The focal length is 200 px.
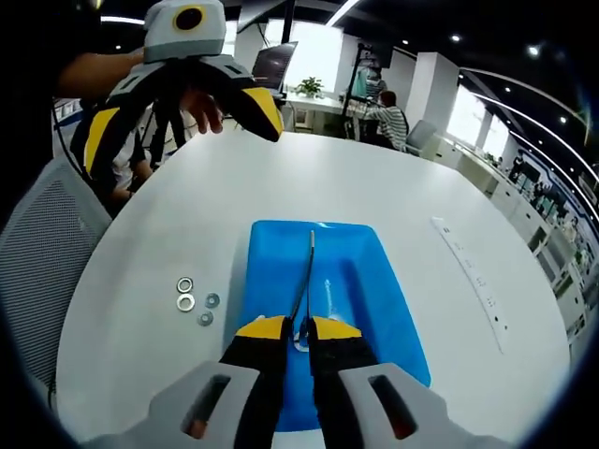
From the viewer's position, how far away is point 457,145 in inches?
87.25

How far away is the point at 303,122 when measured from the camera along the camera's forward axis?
3.098 m

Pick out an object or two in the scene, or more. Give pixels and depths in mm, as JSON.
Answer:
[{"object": "table", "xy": [169, 215], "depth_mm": 243}, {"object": "blue container", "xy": [374, 282], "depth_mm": 174}]

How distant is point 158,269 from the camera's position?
0.176 metres

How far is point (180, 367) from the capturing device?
4.34 inches

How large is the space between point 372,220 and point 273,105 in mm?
240

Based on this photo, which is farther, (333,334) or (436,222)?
(436,222)

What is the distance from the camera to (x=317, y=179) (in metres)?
0.376

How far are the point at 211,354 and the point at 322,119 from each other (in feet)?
9.248

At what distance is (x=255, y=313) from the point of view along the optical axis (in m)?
0.157

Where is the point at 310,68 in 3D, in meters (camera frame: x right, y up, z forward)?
(0.188, 3.175, 2.985)

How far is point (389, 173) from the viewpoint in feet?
1.558

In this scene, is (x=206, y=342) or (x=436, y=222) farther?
(x=436, y=222)

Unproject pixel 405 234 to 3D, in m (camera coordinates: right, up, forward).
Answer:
(0.168, -0.010, 0.286)

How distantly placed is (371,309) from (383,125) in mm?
2191

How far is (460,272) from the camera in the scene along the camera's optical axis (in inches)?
9.19

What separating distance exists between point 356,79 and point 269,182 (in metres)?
1.715

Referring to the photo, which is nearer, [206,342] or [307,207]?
[206,342]
